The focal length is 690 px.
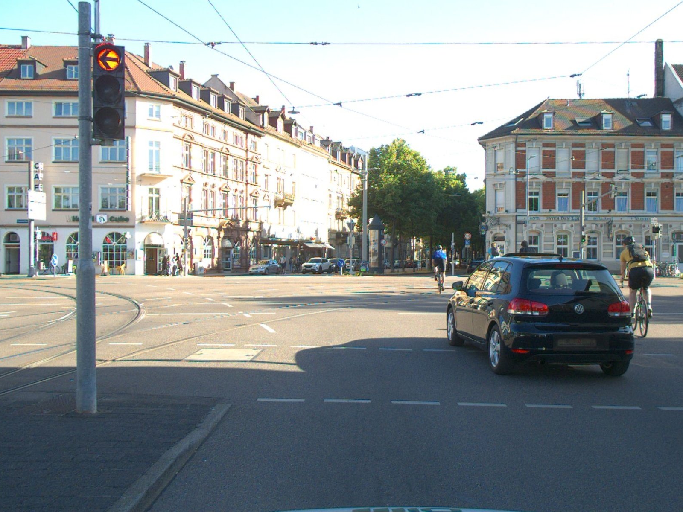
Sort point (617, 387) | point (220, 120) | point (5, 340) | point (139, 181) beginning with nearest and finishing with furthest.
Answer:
point (617, 387)
point (5, 340)
point (139, 181)
point (220, 120)

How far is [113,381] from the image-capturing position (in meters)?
7.85

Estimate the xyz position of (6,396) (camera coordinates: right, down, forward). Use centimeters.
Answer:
(-330, 132, 695)

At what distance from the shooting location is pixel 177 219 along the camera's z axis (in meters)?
60.5

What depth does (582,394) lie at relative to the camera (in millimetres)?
7517

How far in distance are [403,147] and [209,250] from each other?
21668 mm

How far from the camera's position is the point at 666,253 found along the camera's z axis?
56.9m

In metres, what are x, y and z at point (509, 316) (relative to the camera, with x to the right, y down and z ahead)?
(2.01, 0.69, 8.14)

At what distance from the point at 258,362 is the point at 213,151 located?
197ft

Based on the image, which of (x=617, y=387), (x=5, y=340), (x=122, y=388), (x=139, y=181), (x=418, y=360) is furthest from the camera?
(x=139, y=181)

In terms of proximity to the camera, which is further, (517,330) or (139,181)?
(139,181)

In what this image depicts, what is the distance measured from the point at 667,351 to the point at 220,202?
197 ft

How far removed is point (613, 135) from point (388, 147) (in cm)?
2163

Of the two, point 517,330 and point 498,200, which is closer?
point 517,330

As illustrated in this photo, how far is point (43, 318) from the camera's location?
15.3 m

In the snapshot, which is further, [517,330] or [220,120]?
[220,120]

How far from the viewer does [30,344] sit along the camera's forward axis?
10879 mm

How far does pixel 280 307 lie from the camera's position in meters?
18.2

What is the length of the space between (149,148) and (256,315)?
46.0 m

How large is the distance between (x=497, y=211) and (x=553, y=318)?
52267 millimetres

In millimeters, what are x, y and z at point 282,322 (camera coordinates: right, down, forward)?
(-1213, 1305, 14214)

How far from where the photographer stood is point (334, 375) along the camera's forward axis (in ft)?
27.4

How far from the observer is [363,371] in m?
8.69
